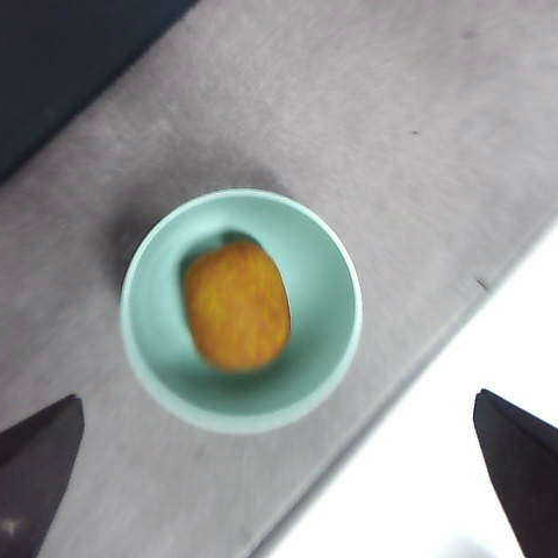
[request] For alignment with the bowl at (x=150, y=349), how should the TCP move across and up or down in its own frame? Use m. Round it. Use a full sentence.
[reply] The gripper should go 0.07 m to the left and 0.06 m down.
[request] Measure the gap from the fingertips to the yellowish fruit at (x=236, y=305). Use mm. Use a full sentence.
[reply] The separation between the fingertips and the yellowish fruit at (x=236, y=305) measures 153 mm.
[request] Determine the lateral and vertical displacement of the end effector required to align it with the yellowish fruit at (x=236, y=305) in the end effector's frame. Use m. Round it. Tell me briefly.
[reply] Shift 0.02 m to the left and 0.04 m down.
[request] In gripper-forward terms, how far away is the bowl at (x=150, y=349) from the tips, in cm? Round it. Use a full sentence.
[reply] Depth-wise, along the approach, the bowl at (x=150, y=349) lies in front of the fingers by 14 cm.
